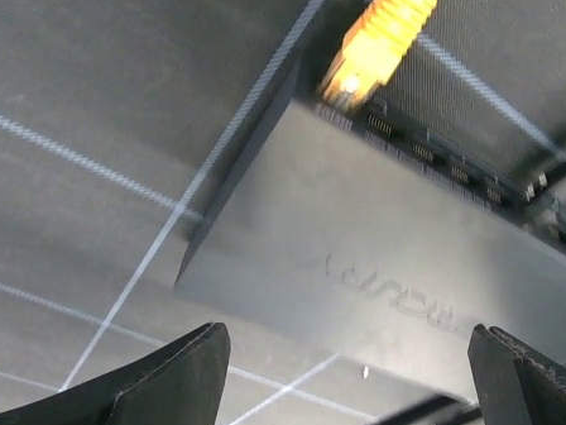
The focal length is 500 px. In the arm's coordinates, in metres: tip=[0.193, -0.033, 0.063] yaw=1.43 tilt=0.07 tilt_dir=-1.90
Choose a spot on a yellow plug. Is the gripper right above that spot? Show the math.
Yellow plug: pixel (377, 43)
Going straight down, the gripper lands at: (355, 262)
Offset right in the image ≈ 0.005 m
Offset up in the image ≈ 0.072 m
Image right, in the arm's axes = (cos(yaw), sin(yaw)) = (cos(1.43), sin(1.43)) = (0.140, 0.990)
Image up, in the arm's axes = (-sin(yaw), cos(yaw)) = (-0.990, 0.140)
Move = offset right * image right + offset up * image up = 0.005 * (0.140, 0.990) + 0.072 * (-0.990, 0.140) = (-0.071, 0.015) m
Goal = tip + move = (0.193, -0.033) + (-0.071, 0.015) = (0.122, -0.018) m
Distance to move = sqrt((-0.071)^2 + 0.015^2) = 0.073 m
Lined up (within 0.02 m)? 0.073 >= 0.02, so no
